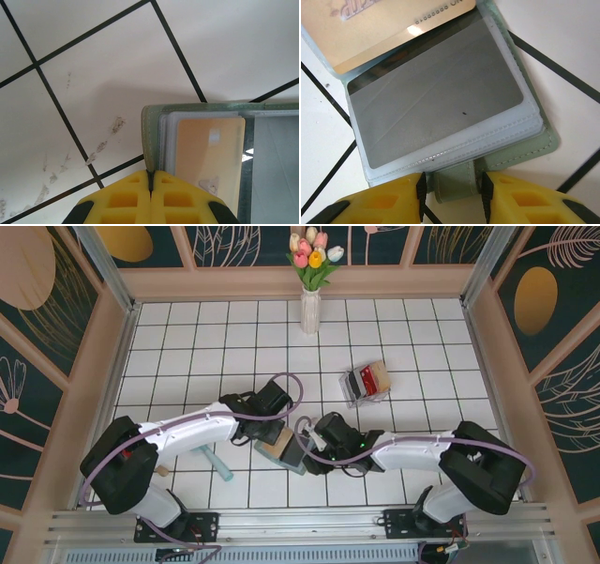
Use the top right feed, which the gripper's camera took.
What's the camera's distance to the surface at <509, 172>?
90 mm
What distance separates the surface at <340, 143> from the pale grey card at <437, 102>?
76 mm
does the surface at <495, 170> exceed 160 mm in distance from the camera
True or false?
false
